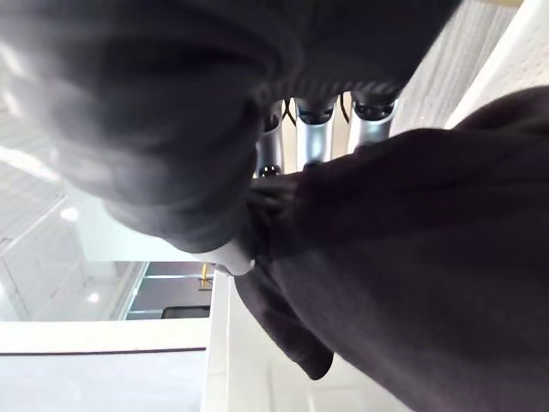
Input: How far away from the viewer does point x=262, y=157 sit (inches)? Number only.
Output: 5.9
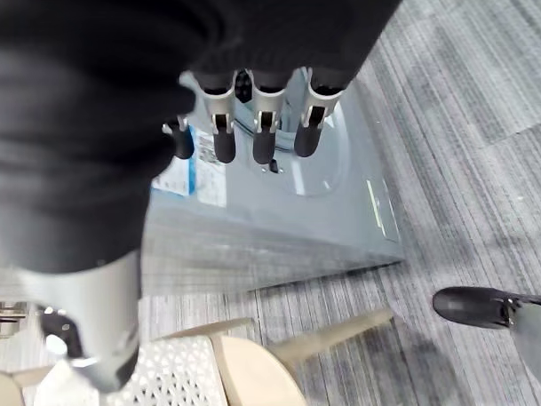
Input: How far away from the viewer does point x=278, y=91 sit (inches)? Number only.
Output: 5.4
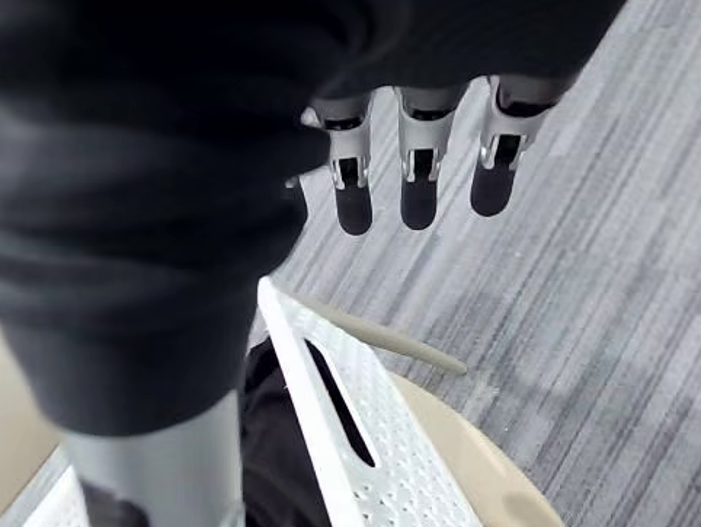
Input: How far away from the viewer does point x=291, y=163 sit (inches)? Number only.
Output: 2.6
